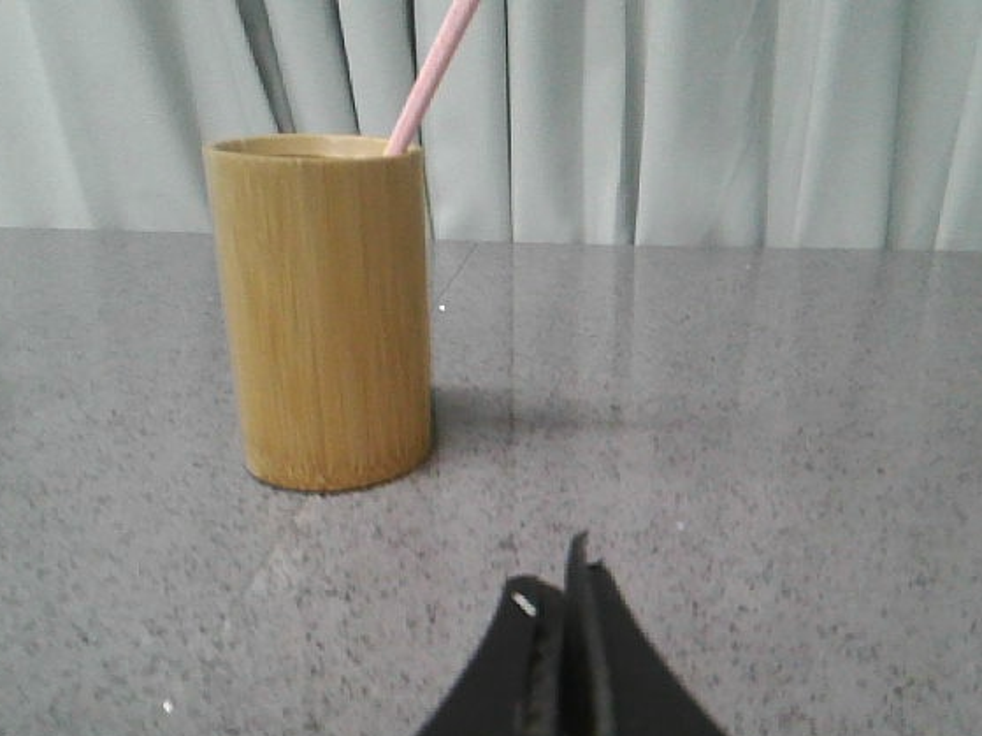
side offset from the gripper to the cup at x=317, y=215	9 cm left
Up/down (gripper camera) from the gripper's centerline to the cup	up
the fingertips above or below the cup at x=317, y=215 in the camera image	below
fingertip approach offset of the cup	21 cm
